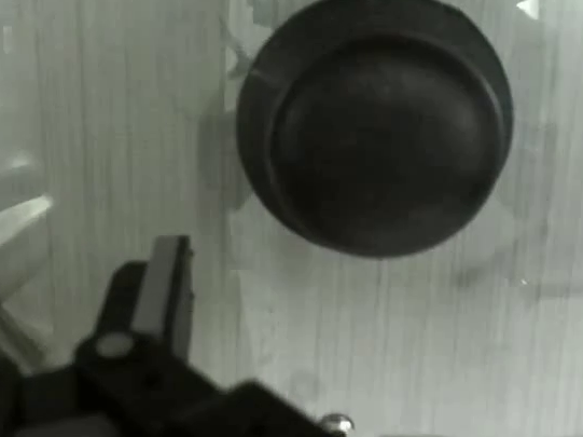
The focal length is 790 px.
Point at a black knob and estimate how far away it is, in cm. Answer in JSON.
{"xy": [375, 97], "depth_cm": 14.9}
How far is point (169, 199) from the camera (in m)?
0.21
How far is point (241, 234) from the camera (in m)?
0.21
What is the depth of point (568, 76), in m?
0.20
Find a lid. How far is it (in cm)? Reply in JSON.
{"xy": [422, 38], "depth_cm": 15.1}
